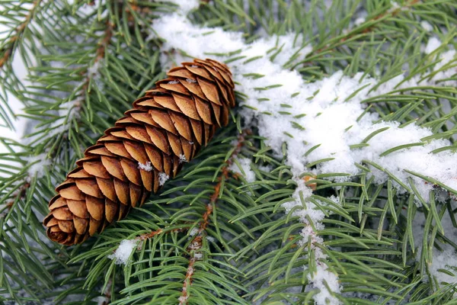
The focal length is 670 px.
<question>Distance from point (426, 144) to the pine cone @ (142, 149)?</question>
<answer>around 4.6 in</answer>
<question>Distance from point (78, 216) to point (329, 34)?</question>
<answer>around 5.9 in</answer>
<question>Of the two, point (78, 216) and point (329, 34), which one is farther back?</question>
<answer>point (329, 34)</answer>
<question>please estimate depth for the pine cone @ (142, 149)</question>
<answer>around 11.0 in</answer>
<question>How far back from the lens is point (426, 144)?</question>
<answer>around 10.9 in</answer>
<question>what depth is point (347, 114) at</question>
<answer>around 11.7 in</answer>
